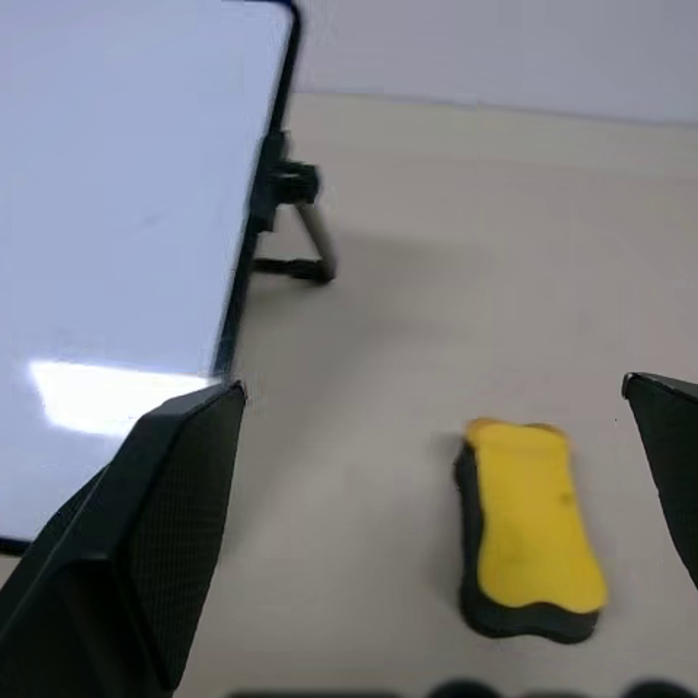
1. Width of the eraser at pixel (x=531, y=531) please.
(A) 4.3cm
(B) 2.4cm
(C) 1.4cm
A
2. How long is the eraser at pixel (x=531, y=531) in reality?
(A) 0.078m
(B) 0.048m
A
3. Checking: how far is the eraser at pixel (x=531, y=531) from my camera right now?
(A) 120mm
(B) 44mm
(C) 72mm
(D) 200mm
D
